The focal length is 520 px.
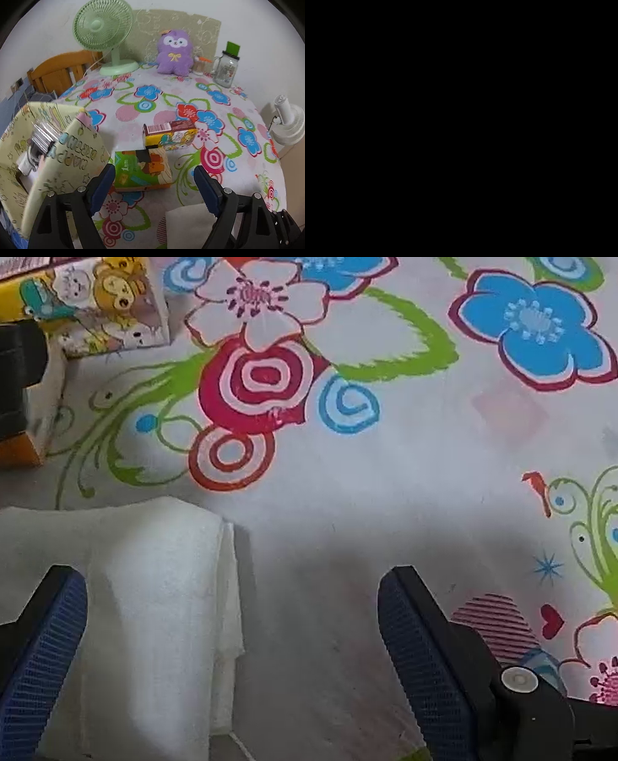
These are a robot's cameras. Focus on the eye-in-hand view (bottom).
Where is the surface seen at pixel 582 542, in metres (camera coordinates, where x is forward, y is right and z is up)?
(0.152, 0.089, -0.013)

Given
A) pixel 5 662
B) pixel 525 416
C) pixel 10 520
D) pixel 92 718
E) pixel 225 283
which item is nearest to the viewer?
pixel 5 662

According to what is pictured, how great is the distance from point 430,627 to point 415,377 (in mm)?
121

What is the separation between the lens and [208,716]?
0.116 m

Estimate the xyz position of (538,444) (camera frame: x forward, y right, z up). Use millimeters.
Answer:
(174, 83, 21)

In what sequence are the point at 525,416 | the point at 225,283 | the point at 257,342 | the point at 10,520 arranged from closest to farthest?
the point at 10,520 → the point at 525,416 → the point at 257,342 → the point at 225,283

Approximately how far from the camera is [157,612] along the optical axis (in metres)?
0.123

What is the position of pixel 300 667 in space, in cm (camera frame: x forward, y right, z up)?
(13.7, -0.1, -4.3)

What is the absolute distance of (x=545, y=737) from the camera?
0.069m

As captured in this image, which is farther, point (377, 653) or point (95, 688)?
point (377, 653)

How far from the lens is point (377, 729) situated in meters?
0.127

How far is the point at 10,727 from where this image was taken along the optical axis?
0.222 feet

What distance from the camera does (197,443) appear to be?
0.590 feet

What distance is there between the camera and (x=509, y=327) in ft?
0.684

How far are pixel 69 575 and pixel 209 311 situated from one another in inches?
6.19

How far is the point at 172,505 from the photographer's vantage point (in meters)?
0.139

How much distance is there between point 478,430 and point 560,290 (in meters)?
0.112

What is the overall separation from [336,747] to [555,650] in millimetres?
67

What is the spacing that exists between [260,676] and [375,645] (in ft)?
0.105

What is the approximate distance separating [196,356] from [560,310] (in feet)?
0.562

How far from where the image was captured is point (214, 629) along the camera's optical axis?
0.418ft

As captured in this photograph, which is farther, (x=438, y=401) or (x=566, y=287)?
(x=566, y=287)
